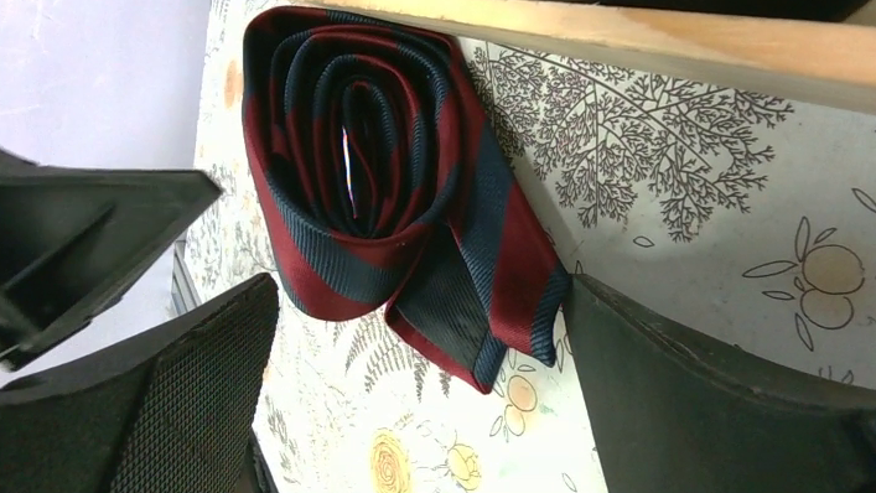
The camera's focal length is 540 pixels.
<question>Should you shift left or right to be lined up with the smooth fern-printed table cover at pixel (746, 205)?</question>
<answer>For the smooth fern-printed table cover at pixel (746, 205), it's right.</answer>
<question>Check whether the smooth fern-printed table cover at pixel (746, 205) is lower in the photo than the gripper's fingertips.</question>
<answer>No.</answer>
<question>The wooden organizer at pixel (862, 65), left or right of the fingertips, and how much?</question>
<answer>Just about 1.9in right.</answer>
